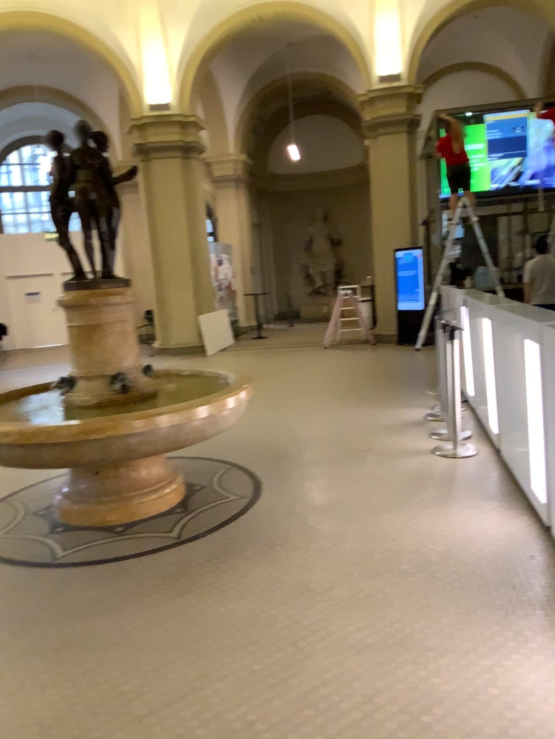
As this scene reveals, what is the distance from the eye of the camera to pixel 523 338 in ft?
11.3

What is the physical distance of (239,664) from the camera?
7.86ft

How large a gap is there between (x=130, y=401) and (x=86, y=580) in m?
1.30

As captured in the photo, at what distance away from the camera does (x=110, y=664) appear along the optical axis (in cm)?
246

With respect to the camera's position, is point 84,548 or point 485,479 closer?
point 84,548

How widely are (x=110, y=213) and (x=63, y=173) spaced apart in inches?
14.9

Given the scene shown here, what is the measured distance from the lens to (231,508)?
13.1ft

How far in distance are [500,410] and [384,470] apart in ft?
3.14

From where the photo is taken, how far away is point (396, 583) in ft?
9.59

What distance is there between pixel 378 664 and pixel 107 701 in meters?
1.02

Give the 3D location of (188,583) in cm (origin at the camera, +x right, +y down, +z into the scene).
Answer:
(-46, 109, 307)

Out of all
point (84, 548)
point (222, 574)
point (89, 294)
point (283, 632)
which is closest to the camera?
point (283, 632)

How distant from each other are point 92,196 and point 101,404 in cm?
137

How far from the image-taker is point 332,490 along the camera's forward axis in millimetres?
4180

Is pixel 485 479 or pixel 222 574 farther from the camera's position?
pixel 485 479

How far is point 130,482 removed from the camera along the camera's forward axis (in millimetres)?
4141

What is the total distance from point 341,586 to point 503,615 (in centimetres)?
74

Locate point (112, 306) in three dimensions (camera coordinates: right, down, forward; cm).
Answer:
(-108, -40, 400)

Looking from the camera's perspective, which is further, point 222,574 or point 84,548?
point 84,548

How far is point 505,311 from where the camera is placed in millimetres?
3924

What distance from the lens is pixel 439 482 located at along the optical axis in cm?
420

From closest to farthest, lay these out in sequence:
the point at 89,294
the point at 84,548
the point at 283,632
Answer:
the point at 283,632 < the point at 84,548 < the point at 89,294

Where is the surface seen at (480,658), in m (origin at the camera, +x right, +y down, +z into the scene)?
(0.77, 1.11, 2.33)
